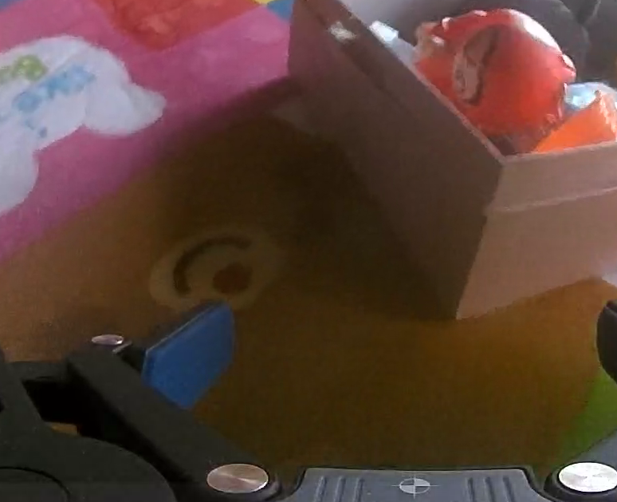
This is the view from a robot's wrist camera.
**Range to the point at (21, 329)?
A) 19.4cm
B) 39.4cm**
A) 19.4cm

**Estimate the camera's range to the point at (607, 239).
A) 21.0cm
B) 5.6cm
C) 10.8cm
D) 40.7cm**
A) 21.0cm

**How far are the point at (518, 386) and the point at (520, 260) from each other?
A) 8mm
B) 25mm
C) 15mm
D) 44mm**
D) 44mm

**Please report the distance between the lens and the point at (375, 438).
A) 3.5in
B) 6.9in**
B) 6.9in

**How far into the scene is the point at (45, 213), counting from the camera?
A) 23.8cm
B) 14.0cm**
A) 23.8cm

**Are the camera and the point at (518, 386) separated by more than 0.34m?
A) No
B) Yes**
A) No

